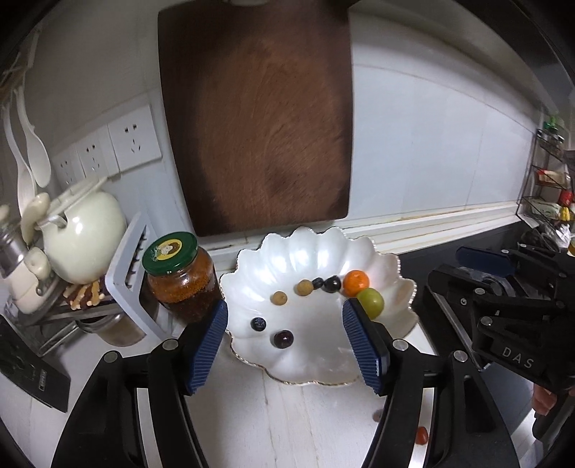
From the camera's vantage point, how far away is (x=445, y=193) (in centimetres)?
42.5

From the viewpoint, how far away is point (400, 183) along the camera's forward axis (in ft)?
1.288

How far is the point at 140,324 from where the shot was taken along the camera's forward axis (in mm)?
233

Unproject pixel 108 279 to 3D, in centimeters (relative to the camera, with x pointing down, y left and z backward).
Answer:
(3.9, 19.8, -18.8)

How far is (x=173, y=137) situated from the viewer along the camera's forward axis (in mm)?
256

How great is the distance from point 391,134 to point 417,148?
0.240ft

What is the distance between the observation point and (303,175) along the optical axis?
32.4 centimetres

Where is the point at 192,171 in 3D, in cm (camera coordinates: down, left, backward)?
(-10.6, 13.6, -29.2)

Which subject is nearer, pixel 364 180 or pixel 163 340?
pixel 163 340

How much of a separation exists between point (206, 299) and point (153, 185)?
21.1 centimetres

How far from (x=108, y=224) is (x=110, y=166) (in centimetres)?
11.6

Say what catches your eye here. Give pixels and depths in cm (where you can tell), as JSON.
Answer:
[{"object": "white teapot", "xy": [83, 237]}, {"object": "green-lidded jar", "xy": [179, 277], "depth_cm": 25.3}, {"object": "green plum", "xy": [371, 301], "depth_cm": 29.0}, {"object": "red date", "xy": [421, 435]}, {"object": "white shell-shaped plate", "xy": [309, 360], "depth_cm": 26.9}, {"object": "dark grape", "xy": [283, 338], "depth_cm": 27.8}]

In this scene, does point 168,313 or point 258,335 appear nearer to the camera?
point 258,335

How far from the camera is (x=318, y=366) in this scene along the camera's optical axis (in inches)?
10.16

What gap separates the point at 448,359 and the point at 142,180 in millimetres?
420

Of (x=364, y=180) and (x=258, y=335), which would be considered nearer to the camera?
(x=258, y=335)

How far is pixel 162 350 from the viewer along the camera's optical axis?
0.069m

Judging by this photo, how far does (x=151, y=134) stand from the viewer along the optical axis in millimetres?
259
